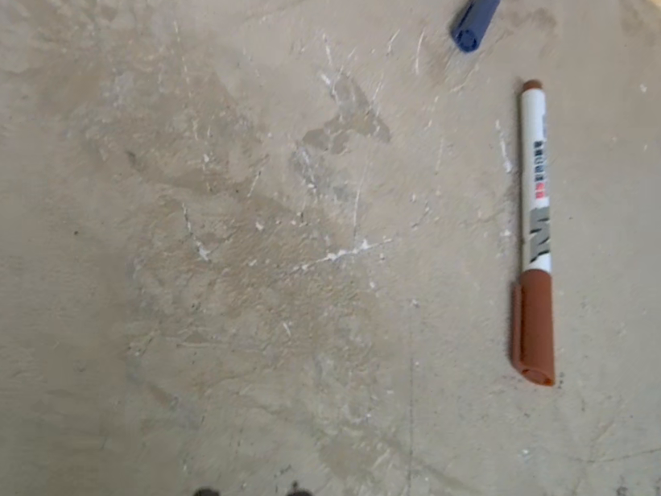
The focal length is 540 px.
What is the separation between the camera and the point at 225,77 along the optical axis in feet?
0.632

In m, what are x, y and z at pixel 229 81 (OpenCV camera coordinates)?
(-0.038, -0.057, 0.193)

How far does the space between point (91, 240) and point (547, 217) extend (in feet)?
0.615

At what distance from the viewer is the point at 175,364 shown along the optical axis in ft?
0.495

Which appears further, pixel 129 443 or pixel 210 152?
pixel 210 152

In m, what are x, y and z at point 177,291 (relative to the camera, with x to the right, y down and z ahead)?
(-0.047, 0.012, 0.158)

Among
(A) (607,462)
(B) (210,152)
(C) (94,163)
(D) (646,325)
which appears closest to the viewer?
(C) (94,163)

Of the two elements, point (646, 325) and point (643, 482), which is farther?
point (646, 325)

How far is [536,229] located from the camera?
0.796 feet

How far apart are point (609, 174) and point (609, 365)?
101mm

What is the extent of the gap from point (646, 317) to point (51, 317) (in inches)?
10.30

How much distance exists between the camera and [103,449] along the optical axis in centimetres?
13.4

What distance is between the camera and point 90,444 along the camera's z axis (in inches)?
5.22

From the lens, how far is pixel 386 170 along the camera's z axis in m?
0.221

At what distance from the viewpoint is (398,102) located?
237 mm

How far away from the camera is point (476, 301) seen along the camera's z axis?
0.734ft

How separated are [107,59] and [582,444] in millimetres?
220

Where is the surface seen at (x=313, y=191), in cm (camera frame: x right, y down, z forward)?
(-0.8, -2.0, 19.8)

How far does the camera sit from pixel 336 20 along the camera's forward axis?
234mm

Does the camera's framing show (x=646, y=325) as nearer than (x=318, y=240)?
No

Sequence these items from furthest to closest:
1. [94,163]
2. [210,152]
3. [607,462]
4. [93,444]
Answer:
[607,462]
[210,152]
[94,163]
[93,444]

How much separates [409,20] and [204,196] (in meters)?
0.146

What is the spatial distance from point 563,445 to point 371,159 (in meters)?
0.124
